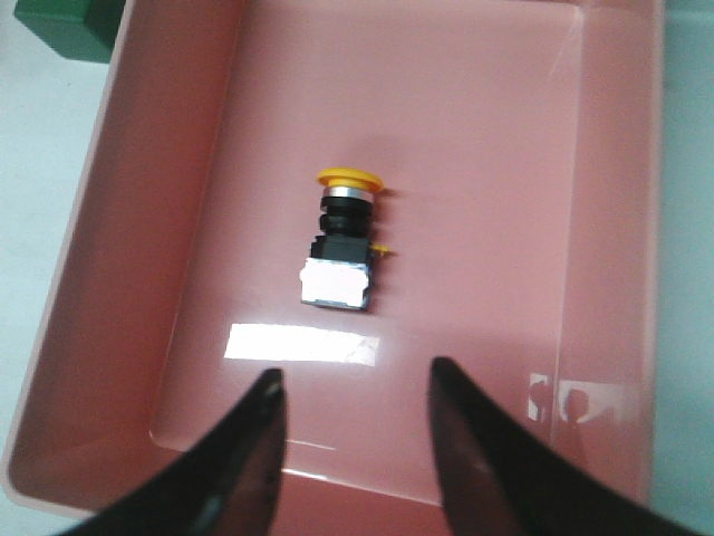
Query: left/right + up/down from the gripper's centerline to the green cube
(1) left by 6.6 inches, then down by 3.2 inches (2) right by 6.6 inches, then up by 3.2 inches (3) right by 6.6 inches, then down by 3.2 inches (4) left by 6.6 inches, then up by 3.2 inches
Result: 4
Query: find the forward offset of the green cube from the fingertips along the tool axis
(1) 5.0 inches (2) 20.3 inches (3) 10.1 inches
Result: 3
